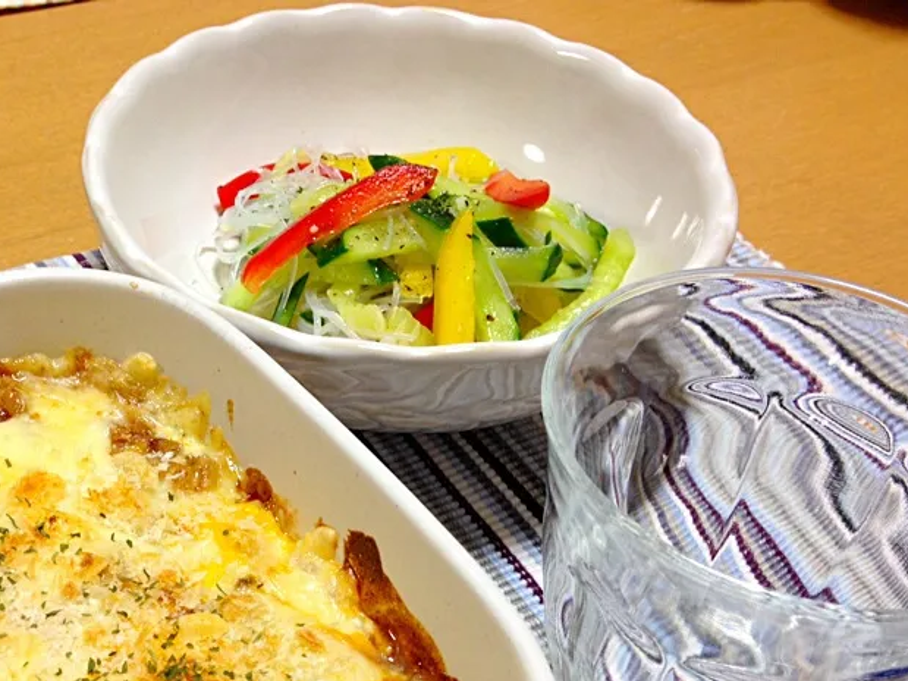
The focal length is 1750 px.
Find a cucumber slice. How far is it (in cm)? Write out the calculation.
Position in the image: (597, 282)
Edges: (539, 336), (632, 239)
Span in pixels = √((632 − 539)² + (336 − 239)²) = 134 px
Real span ≈ 3.3 cm
Depth = focal length × real span ÷ span in pixels = 1750 × 3.3 ÷ 134 = 43.1 cm
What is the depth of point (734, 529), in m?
0.379
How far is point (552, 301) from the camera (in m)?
0.425
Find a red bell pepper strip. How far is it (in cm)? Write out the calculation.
Position in the image: (339, 217)
Edges: (242, 273), (436, 169)
Span in pixels = √((436 − 242)² + (273 − 169)²) = 220 px
Real span ≈ 5.3 cm
Depth = focal length × real span ÷ span in pixels = 1750 × 5.3 ÷ 220 = 42.2 cm
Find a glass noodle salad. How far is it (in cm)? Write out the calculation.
Position in the image: (409, 247)
Edges: (216, 235), (630, 261)
Span in pixels = √((630 − 216)² + (261 − 235)²) = 415 px
Real span ≈ 9.9 cm
Depth = focal length × real span ÷ span in pixels = 1750 × 9.9 ÷ 415 = 41.7 cm
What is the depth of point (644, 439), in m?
0.375
